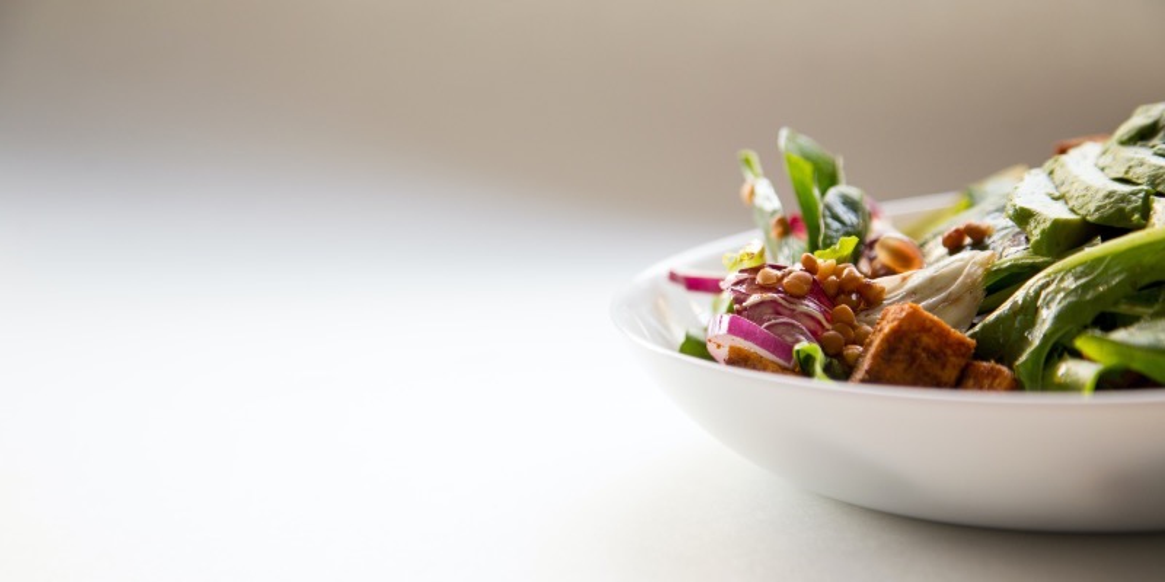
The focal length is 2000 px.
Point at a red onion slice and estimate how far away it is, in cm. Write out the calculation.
Location: (746, 339)
Edge pixels: (708, 329), (791, 352)
Size in the image = sqrt((791 - 708)^2 + (352 - 329)^2) = 86 px
Actual size ≈ 1.9 cm
Distance = focal length * actual size / size in the image = 2000 * 1.9 / 86 = 44.2 cm
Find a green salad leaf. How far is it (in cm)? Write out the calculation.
Location: (808, 178)
Edge pixels: (800, 134), (820, 246)
Size in the image = sqrt((820 - 800)^2 + (246 - 134)^2) = 114 px
Actual size ≈ 3.1 cm
Distance = focal length * actual size / size in the image = 2000 * 3.1 / 114 = 54.4 cm
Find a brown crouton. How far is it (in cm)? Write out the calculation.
Location: (912, 349)
Edge pixels: (862, 352), (973, 348)
Size in the image = sqrt((973 - 862)^2 + (352 - 348)^2) = 111 px
Actual size ≈ 2.4 cm
Distance = focal length * actual size / size in the image = 2000 * 2.4 / 111 = 43.2 cm
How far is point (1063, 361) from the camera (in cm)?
41.6
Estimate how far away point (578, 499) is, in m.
0.478
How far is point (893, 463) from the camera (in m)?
0.407
